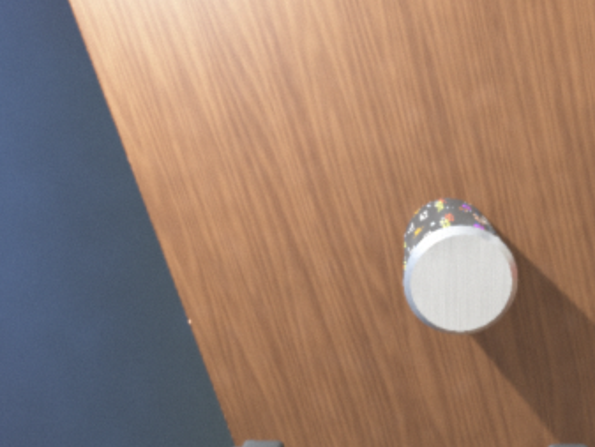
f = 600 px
<question>What's the distance from my viewpoint to the can at pixel (456, 269), in centimeters?</question>
<answer>33.6</answer>
<question>Tell me the distance between the camera and pixel (553, 133). Use centimeters.</question>
<answer>42.8</answer>
<question>From this vantage point, how far off is pixel (366, 304), in centimeters?</question>
<answer>47.5</answer>
